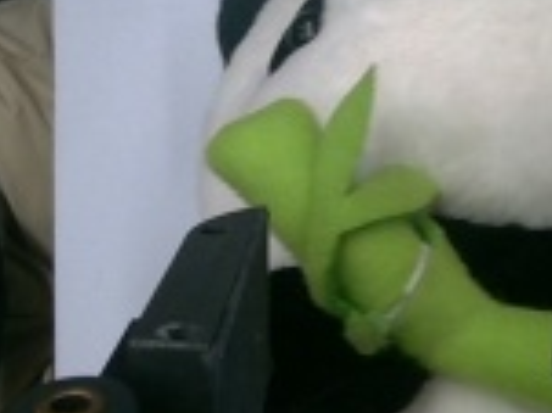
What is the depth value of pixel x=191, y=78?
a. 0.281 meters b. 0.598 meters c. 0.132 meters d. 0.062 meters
a
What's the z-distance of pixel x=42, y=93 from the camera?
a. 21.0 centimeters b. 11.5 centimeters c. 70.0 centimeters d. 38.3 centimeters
d
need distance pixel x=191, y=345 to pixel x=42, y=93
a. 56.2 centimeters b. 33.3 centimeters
b
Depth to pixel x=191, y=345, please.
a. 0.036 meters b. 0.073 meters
b
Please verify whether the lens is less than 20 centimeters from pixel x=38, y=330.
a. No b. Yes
a
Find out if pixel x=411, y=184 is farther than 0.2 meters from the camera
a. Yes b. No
b
